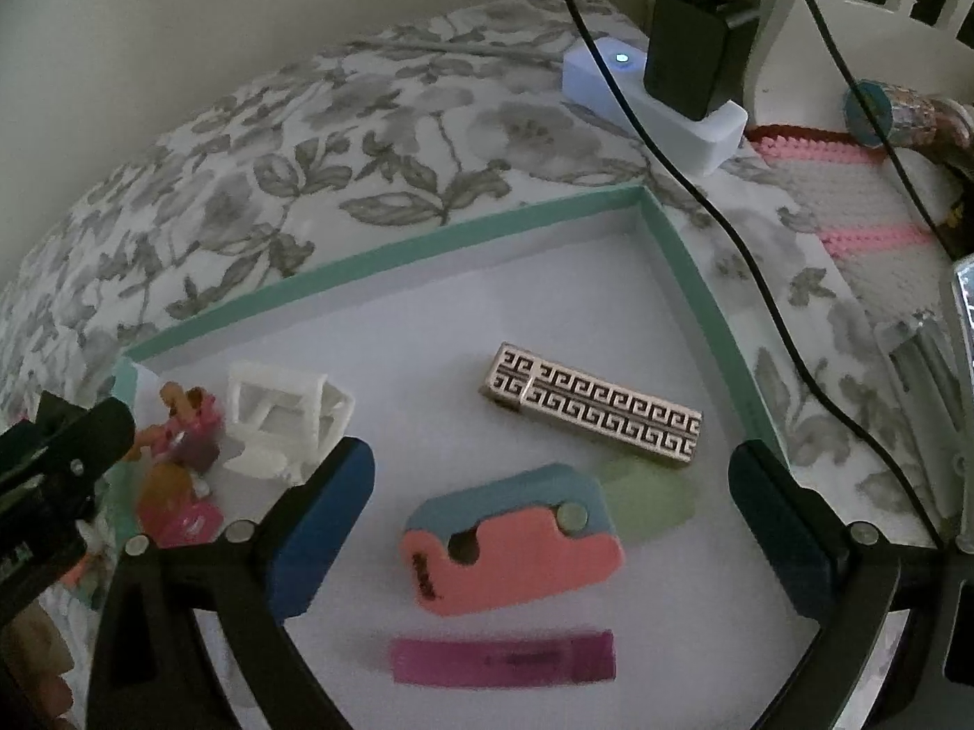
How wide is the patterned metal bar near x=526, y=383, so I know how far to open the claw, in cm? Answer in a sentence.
Width-wise, the patterned metal bar near x=526, y=383 comes in at 1.9 cm.
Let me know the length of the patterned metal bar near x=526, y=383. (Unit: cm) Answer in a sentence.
The actual length of the patterned metal bar near x=526, y=383 is close to 8.0 cm.
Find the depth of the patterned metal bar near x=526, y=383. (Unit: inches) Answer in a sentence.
The patterned metal bar near x=526, y=383 lies at roughly 6.1 in from the camera.
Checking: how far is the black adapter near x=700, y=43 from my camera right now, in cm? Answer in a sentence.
The estimated depth of the black adapter near x=700, y=43 from the camera is 16.5 cm.
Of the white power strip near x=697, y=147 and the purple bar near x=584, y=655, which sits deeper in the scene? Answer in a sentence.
Given the white power strip near x=697, y=147 and the purple bar near x=584, y=655, the farther one from the lens is the white power strip.
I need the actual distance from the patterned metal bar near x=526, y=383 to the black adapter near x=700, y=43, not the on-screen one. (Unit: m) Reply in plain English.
Straight-line distance, the patterned metal bar near x=526, y=383 to the black adapter near x=700, y=43: 0.174 m.
